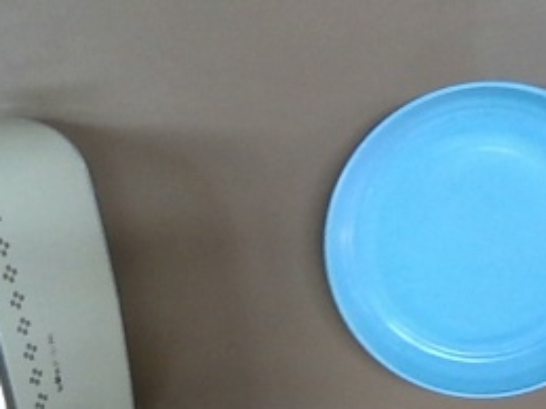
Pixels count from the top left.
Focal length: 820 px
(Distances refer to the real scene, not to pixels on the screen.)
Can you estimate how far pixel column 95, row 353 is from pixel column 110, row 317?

~3.6 cm

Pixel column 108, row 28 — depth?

I'd estimate 53.0 cm.

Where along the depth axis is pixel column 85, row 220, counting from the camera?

About 50.9 cm from the camera.

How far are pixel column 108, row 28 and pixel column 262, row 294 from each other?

Somewhere around 19.0 cm.

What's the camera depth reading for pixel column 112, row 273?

It's 54.1 cm away.

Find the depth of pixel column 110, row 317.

52.1 cm from the camera.

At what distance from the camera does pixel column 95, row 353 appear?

Close to 48.9 cm.

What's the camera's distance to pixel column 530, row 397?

Roughly 53.0 cm from the viewpoint.

